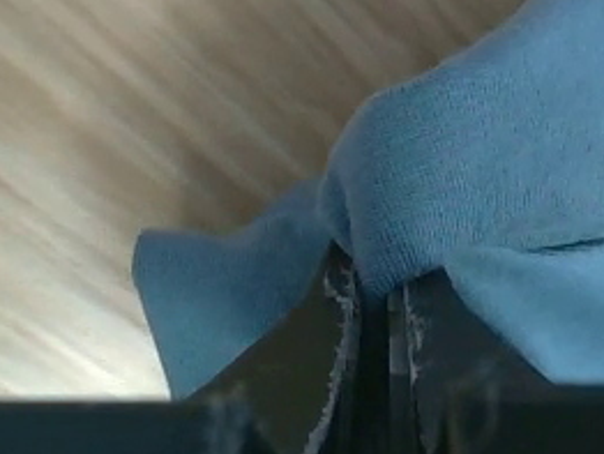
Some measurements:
Estimate how far the spot at pixel (194, 213) lies from the spot at pixel (107, 206) in the physical scene. [mm]
Answer:
approx. 17 mm
The spot at pixel (194, 213) farther than the spot at pixel (358, 270) by? [mm]
Answer:
approx. 60 mm
Which of the spot at pixel (77, 365) and the spot at pixel (485, 42) is at the front, depth-wise?
Answer:
the spot at pixel (485, 42)
